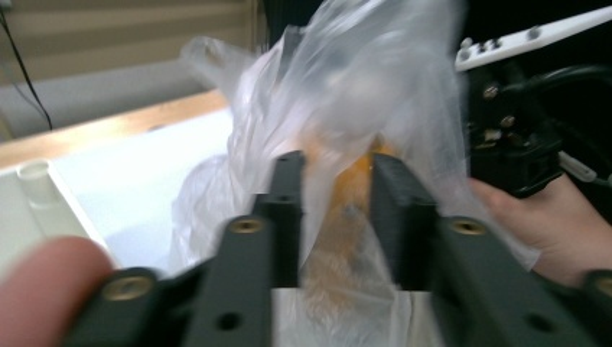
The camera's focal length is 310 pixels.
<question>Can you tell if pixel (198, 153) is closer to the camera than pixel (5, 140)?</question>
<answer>yes</answer>
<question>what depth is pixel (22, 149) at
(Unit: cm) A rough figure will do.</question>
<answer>37</answer>
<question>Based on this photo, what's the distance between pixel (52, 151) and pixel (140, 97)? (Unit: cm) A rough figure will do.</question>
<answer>177</answer>
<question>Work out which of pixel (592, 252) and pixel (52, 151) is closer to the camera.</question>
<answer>pixel (592, 252)</answer>
